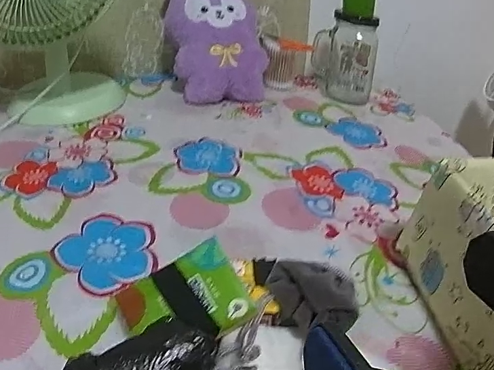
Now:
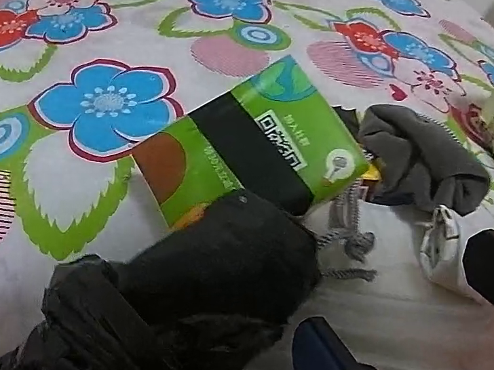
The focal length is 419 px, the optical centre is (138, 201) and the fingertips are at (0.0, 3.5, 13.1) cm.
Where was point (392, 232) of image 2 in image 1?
[281, 347]
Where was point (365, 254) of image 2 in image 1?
[252, 358]
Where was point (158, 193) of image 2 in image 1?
[129, 323]
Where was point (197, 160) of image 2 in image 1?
[152, 304]
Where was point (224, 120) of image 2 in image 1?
[169, 280]
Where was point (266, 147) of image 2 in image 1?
[192, 298]
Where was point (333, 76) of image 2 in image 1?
[278, 223]
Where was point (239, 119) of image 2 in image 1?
[178, 280]
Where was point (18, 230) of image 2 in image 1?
[43, 340]
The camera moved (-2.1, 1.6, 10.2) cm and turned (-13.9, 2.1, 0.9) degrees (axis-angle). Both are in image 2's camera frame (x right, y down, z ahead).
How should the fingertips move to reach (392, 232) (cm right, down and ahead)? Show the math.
Same point in image 1: (281, 347)
Lens distortion: too large to triangulate
Depth: about 13.8 cm
Right of the camera: about 9.7 cm
Down from the camera: about 1.2 cm
Offset = (right, down, depth) - fingertips = (9.7, 1.2, 13.8) - (0.0, 3.5, 13.1) = (9.7, -2.3, 0.7) cm
Between the fingers? no
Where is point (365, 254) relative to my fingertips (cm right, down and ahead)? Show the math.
Same point in image 1: (252, 358)
Lens distortion: too large to triangulate
Depth: about 12.7 cm
Right of the camera: about 7.8 cm
Down from the camera: about 1.8 cm
Offset = (right, down, depth) - fingertips = (7.8, 1.8, 12.7) - (0.0, 3.5, 13.1) = (7.8, -1.7, -0.4) cm
Between the fingers? no
